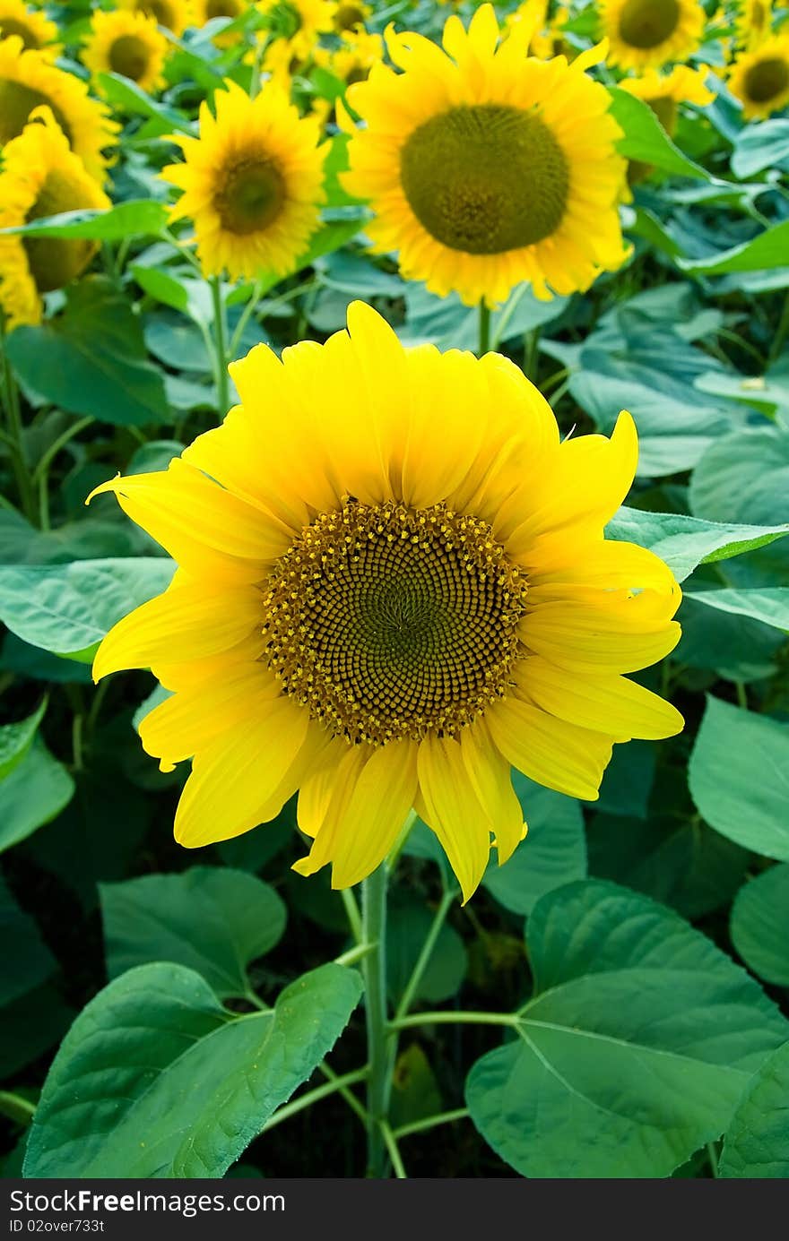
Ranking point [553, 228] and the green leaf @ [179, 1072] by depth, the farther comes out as point [553, 228].
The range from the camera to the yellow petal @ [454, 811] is 48.9 centimeters.
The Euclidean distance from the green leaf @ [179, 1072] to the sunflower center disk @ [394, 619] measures 19.9 centimeters.
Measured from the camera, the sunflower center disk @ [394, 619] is 50.5 centimeters away.
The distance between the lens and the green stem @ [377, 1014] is 63.2 centimeters.
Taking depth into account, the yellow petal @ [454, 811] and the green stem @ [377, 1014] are 18.4 centimeters apart.
